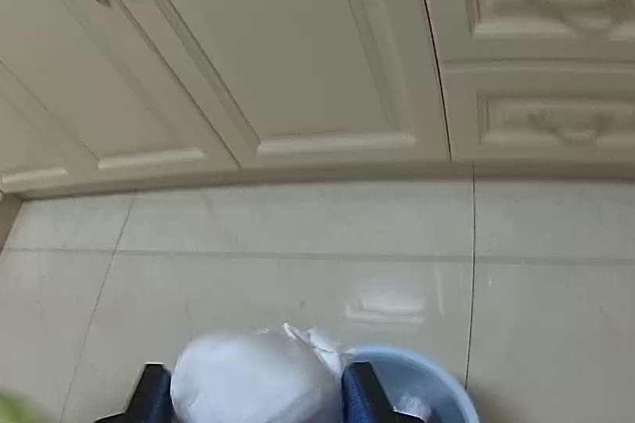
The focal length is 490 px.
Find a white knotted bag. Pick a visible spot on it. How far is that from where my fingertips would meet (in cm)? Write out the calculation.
Where the fingertips would meet: at (253, 384), depth ≈ 12.9 cm
White knotted bag: at (255, 400), depth ≈ 11.0 cm
Ahead = object depth - fingertip depth = 11.0 - 12.9 = -1.9 cm
Right of the fingertips ≈ 0.0 cm
Down from the fingertips ≈ -0.1 cm
Total distance = sqrt(ahead^2 + right^2 + down^2) = sqrt((-1.9)^2 + 0.0^2 + (-0.1)^2) = 1.9 cm
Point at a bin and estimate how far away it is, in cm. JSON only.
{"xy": [460, 404], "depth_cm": 48.2}
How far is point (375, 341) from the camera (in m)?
0.785
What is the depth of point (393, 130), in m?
0.756
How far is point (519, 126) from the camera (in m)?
0.659
